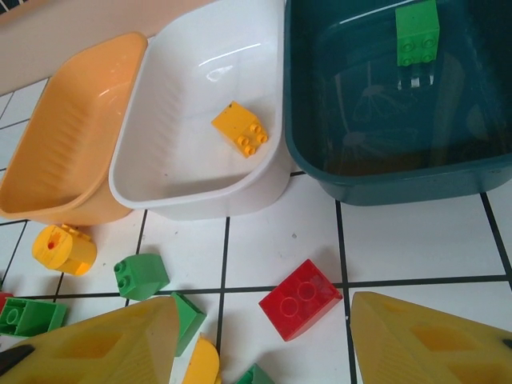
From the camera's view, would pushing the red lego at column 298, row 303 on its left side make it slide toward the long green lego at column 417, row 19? yes
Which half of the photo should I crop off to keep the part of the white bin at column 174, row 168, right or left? right
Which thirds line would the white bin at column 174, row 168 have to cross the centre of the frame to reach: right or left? right
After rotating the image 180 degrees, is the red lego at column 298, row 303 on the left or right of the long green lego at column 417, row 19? right
